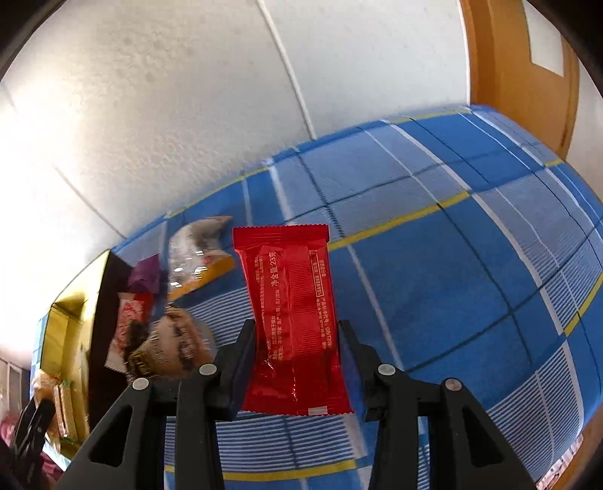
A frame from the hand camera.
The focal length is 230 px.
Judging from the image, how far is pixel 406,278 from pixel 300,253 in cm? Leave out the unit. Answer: 7.8
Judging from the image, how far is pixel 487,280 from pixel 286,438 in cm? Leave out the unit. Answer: 17.8
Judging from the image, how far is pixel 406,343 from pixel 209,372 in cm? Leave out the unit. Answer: 11.6
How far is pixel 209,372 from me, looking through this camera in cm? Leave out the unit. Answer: 7.3
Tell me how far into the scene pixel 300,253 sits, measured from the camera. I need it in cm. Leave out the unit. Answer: 14.3
